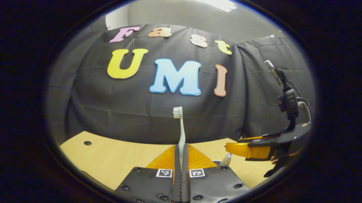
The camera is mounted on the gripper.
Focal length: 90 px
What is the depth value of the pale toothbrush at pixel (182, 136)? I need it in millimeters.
It's about 143mm away.

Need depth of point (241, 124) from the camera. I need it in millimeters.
Approximately 878mm.

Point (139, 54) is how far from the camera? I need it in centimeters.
I'd say 61.3cm.

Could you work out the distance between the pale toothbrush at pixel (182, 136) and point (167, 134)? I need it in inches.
They're about 22.0in apart.

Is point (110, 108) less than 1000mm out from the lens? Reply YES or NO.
YES

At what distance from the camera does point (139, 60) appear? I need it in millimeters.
Its depth is about 612mm.

